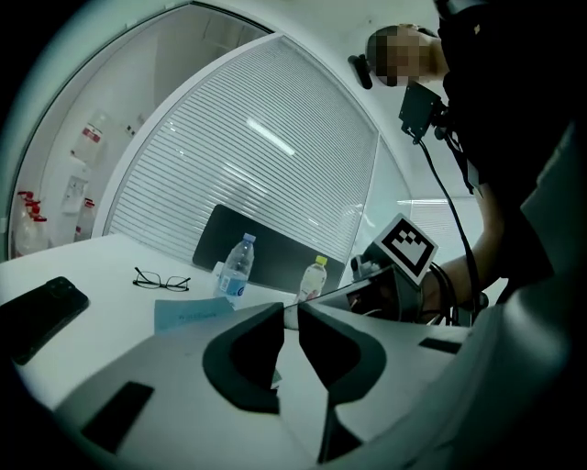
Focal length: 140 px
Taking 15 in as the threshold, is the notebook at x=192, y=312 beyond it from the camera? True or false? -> False
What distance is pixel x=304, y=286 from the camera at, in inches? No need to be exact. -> 14 in
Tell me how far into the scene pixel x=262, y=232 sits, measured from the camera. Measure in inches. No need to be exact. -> 21 in
